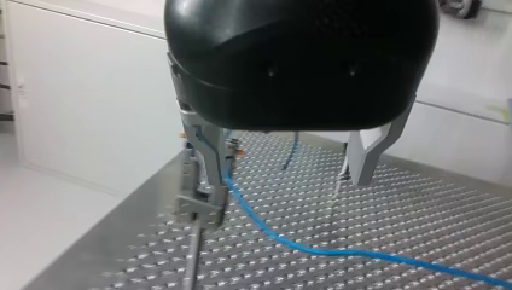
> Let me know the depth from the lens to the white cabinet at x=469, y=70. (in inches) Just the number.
45.7
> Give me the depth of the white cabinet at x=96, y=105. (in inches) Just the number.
53.7
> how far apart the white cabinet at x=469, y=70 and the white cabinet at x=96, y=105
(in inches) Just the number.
50.5
